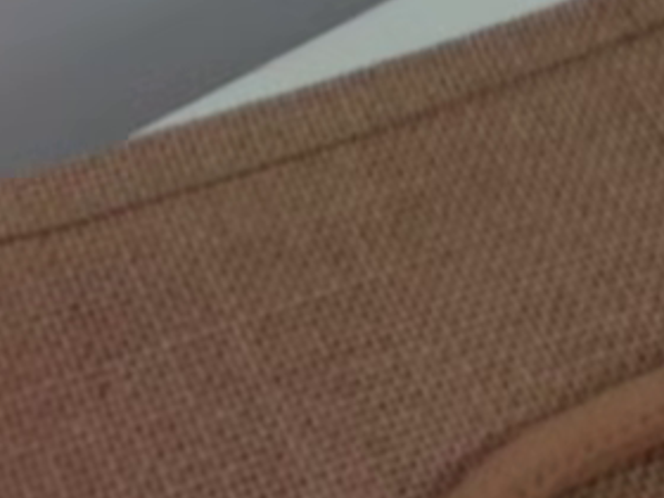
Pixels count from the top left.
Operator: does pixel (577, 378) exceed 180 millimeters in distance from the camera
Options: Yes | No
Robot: Yes
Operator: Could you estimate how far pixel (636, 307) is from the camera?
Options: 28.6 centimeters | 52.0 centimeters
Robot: 28.6 centimeters
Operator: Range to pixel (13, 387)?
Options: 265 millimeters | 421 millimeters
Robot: 265 millimeters
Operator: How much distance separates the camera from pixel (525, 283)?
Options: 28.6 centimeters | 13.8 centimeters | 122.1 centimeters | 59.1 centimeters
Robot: 28.6 centimeters
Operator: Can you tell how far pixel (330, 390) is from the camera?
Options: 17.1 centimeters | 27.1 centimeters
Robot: 27.1 centimeters
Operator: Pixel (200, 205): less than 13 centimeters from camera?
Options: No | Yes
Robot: No
